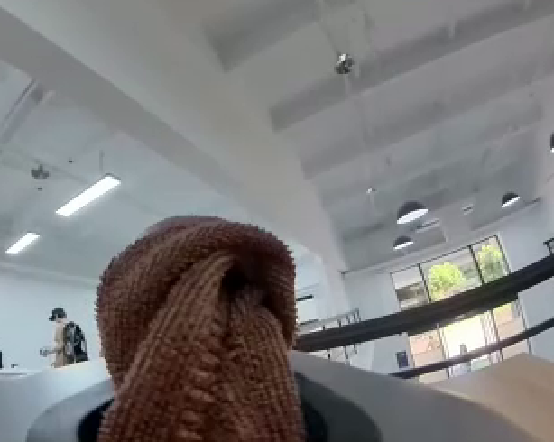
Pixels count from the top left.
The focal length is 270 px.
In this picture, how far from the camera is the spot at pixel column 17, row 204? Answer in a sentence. The range from the camera to the spot at pixel column 17, row 204 is 11.4 feet.
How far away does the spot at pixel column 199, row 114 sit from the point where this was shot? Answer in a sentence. Looking through the camera, the spot at pixel column 199, row 114 is about 5.9 feet away.
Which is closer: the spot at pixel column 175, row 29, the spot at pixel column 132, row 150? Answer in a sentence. For the spot at pixel column 175, row 29 versus the spot at pixel column 132, row 150, closer to the camera is the spot at pixel column 175, row 29.
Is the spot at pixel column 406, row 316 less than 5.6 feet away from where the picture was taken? Yep.
